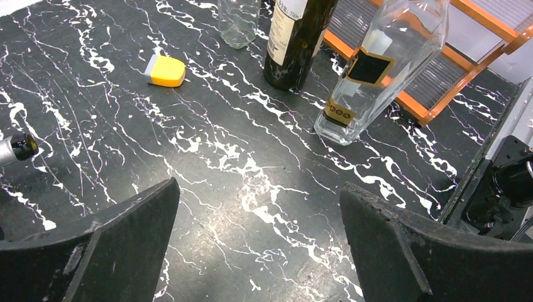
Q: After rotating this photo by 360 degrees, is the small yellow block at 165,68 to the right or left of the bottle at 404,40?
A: left
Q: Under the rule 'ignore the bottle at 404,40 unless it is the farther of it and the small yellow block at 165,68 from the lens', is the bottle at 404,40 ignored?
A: yes
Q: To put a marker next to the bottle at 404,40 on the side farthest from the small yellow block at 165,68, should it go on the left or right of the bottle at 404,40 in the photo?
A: right
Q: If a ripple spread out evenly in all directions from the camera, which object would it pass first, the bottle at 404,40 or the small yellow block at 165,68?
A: the bottle
